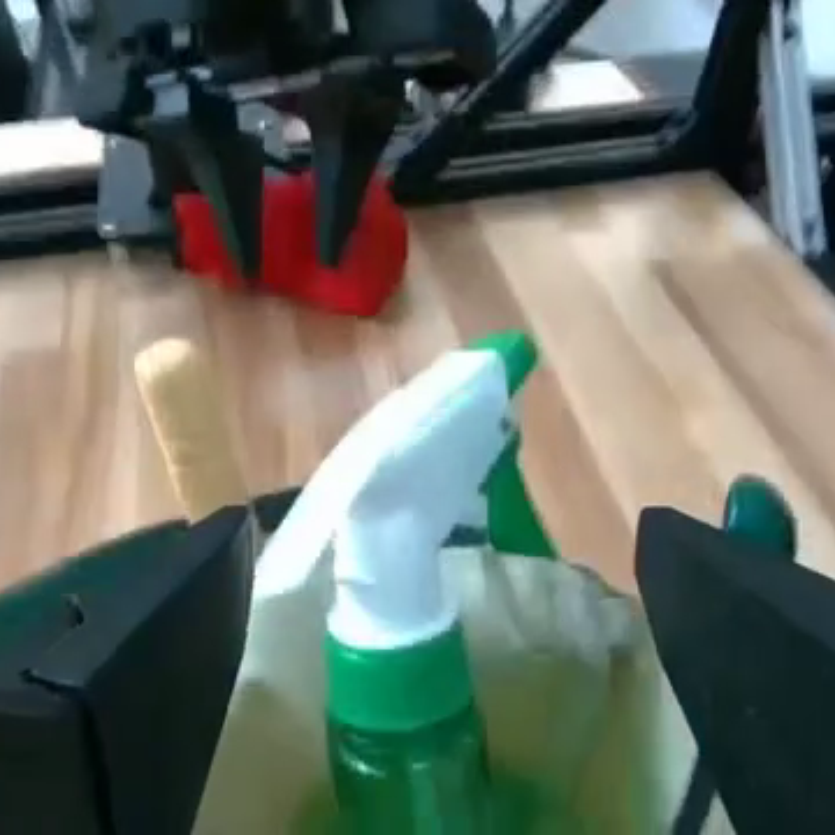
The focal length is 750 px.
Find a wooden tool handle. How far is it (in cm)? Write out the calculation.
Pixel: (186, 441)
Opposite edges: (158, 437), (224, 414)
Span in the image = sqrt((224 - 158)^2 + (437 - 414)^2) = 70 px
True span: about 1.5 cm
Depth = focal length * true span / span in the image = 750 * 1.5 / 70 = 16.1 cm
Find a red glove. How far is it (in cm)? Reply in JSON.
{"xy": [353, 288], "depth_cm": 42.9}
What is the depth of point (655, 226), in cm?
50.3
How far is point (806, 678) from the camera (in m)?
0.070
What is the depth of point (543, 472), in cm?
36.7
